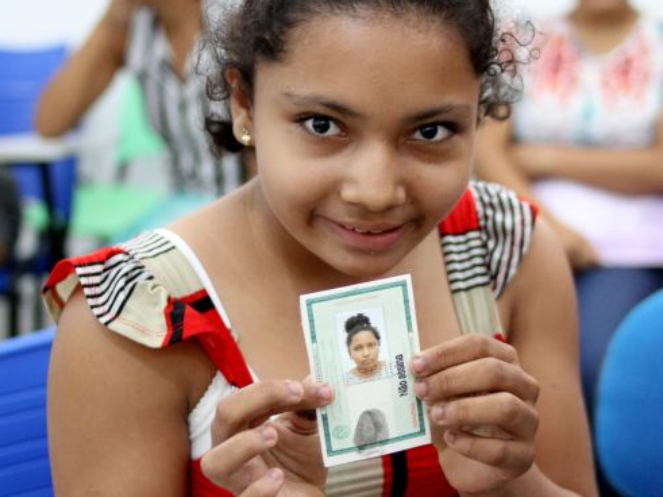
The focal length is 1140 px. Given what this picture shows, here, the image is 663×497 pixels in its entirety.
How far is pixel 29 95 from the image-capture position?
4.56 m

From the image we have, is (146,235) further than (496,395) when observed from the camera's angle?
Yes

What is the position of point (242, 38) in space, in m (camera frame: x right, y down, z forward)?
(-0.10, -0.24, 1.29)

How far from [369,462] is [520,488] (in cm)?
17

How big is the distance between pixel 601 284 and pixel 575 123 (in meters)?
0.50

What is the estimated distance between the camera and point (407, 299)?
1183 millimetres

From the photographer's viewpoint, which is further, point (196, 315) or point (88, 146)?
point (88, 146)

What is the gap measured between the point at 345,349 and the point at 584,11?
8.50 ft

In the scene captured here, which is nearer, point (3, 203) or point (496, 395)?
point (496, 395)

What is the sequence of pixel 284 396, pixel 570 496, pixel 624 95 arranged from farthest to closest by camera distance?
pixel 624 95, pixel 570 496, pixel 284 396

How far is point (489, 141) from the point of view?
334 centimetres

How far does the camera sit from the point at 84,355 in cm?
126

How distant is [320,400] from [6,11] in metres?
5.47

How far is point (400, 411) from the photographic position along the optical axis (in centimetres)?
117

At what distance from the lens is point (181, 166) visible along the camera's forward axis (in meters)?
3.61

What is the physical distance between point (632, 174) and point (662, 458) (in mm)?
1514

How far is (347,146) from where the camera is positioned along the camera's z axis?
47.1 inches

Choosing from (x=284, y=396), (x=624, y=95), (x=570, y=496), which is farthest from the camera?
(x=624, y=95)

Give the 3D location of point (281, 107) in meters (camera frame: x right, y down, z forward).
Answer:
(-0.05, -0.15, 1.22)

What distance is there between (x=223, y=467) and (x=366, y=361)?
0.19m

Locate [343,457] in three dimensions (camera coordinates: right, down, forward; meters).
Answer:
(0.01, 0.21, 1.15)

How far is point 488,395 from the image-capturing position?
1146mm

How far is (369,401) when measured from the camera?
3.78ft
